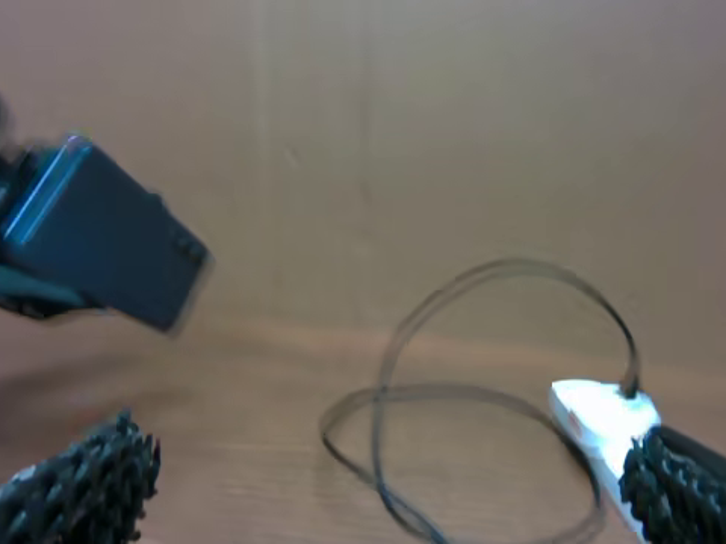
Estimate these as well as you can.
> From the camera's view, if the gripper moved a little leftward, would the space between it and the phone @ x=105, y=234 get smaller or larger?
Smaller.
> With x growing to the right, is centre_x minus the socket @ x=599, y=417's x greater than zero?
No.
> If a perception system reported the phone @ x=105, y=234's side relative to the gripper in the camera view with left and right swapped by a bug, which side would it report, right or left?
Right.
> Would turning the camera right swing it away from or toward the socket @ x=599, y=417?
Toward.
